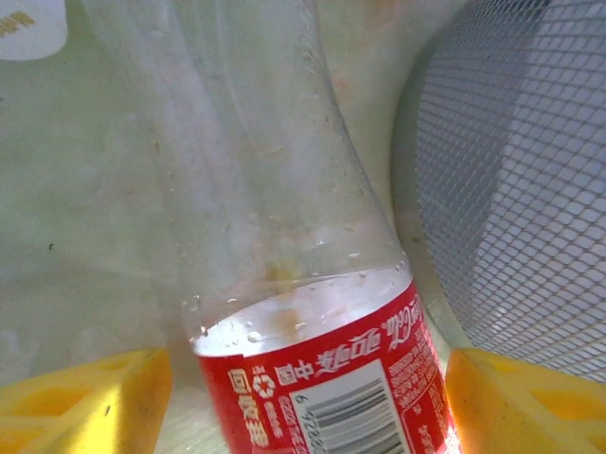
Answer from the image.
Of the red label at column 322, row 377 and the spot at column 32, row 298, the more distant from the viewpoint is the spot at column 32, row 298.
